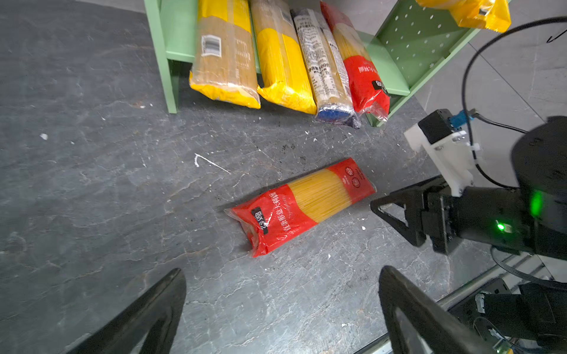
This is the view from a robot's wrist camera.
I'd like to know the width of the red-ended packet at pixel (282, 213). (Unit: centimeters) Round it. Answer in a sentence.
The red-ended packet at pixel (282, 213) measures 8 centimeters across.
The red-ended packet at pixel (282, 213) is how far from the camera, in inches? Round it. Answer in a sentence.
The red-ended packet at pixel (282, 213) is at a depth of 13 inches.
